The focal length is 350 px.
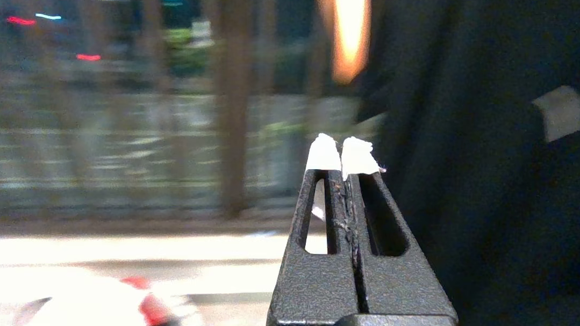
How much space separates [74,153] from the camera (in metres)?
1.054

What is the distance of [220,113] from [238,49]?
18.8 centimetres

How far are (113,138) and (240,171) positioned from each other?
1.212 feet

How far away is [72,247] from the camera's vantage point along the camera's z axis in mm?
1133

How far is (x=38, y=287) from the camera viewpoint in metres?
1.203

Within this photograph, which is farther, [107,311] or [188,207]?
[188,207]

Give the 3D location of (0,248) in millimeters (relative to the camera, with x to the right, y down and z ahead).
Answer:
(-897, 267, 1133)

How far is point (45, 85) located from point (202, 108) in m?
0.390

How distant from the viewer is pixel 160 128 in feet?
3.308

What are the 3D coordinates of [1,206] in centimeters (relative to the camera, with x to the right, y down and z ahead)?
(-91.9, 13.8, 116.1)

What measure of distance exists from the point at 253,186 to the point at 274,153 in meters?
0.147

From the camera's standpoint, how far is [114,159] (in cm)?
106.9

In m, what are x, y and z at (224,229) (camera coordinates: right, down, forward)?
(-0.213, 0.220, 1.162)

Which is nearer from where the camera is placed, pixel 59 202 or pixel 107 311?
pixel 107 311

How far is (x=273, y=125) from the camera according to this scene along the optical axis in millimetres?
1011

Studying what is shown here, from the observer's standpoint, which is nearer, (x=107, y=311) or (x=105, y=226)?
(x=107, y=311)

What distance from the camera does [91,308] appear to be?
80.5 centimetres

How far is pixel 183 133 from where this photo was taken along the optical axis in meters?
1.017

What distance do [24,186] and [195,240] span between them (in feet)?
1.785

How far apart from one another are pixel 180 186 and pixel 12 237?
556mm

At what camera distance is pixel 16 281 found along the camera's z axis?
3.886 ft
